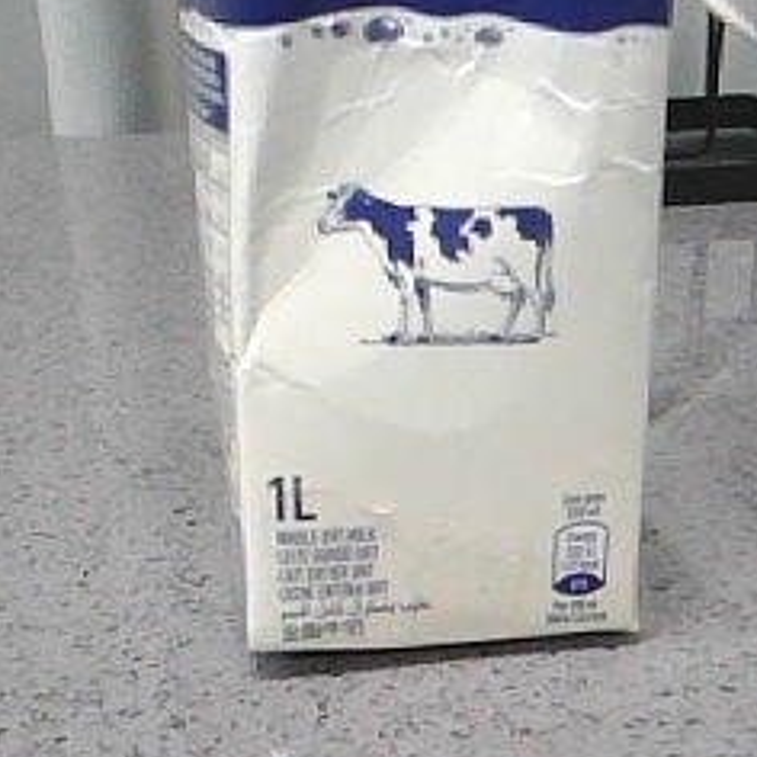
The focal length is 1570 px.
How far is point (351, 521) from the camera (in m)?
0.273
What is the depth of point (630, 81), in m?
0.246
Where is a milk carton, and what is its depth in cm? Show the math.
Position in the image: (431, 62)
Edge pixels: (206, 267), (652, 267)
Span in pixels = 652 - 206 = 446 px
Actual span ≈ 7.4 cm
Distance from the camera = focal length * actual span / span in pixels = 1570 * 7.4 / 446 = 26.0 cm
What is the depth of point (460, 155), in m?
0.250
